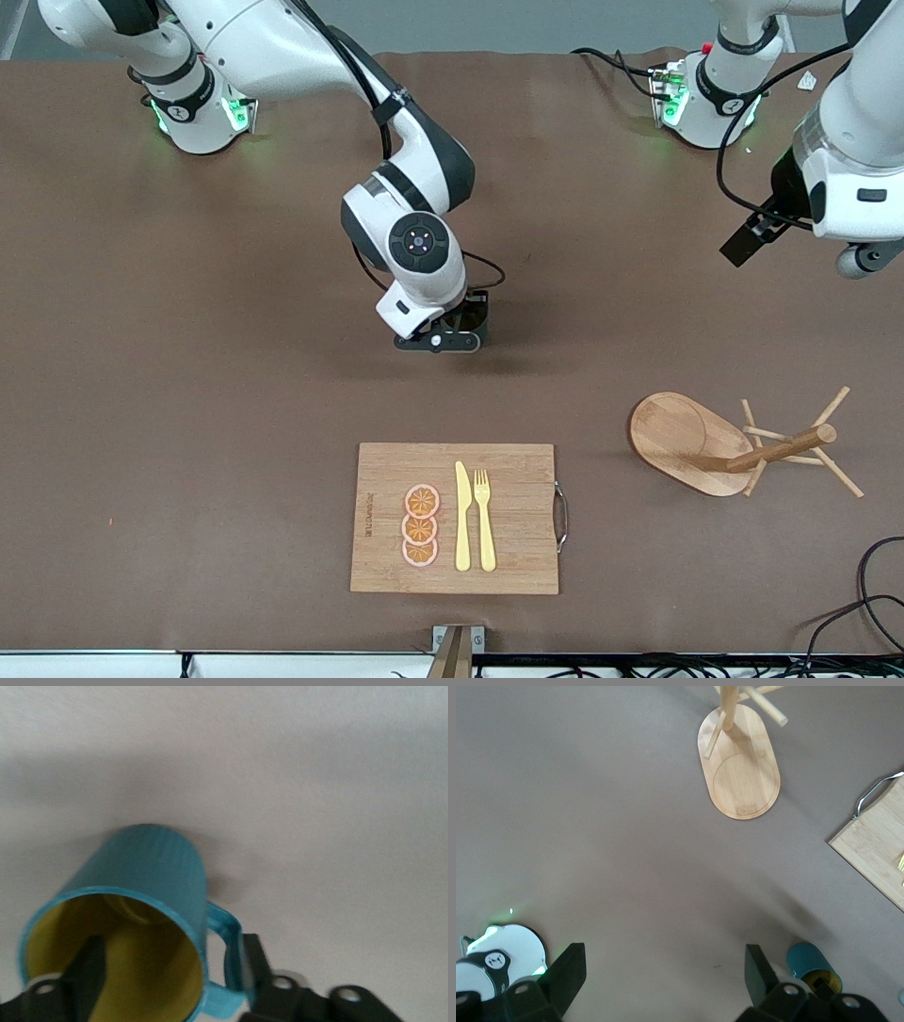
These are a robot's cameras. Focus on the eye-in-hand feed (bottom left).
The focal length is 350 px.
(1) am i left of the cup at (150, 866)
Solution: no
